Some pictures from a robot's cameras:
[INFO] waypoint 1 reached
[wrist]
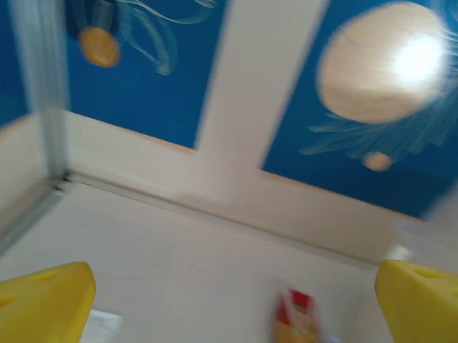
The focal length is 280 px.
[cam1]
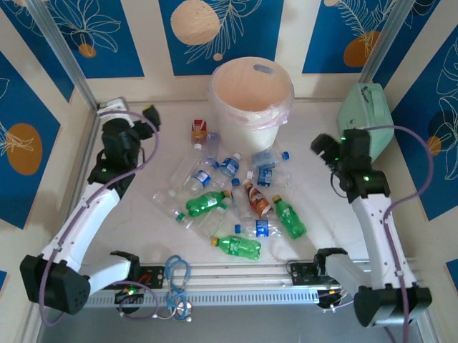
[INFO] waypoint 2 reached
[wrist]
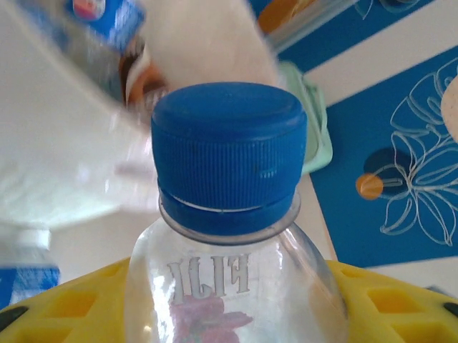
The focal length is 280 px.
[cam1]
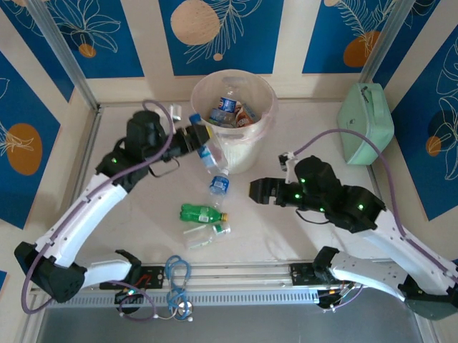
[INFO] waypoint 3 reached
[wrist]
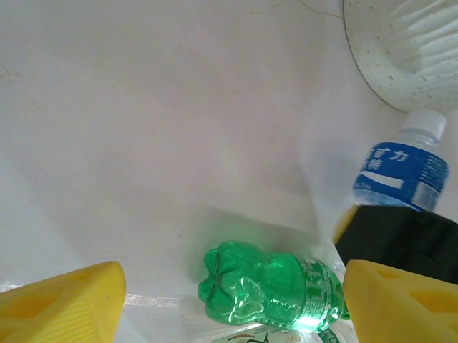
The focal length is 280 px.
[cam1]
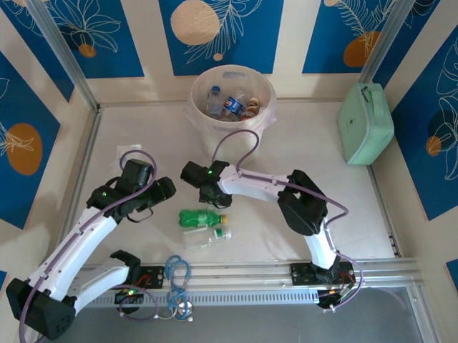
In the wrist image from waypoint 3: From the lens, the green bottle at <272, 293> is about 0.202 m away.
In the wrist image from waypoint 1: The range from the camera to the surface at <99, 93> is 0.494 m.
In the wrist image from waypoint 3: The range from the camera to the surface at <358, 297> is 0.084 m.
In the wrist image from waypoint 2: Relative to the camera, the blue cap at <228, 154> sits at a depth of 0.067 m.
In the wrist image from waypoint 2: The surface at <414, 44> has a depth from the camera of 0.617 m.
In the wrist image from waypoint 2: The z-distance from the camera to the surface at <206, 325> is 0.078 m.
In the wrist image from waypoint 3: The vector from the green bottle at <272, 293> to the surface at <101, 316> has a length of 0.147 m.
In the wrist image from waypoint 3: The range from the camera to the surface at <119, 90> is 0.215 m.
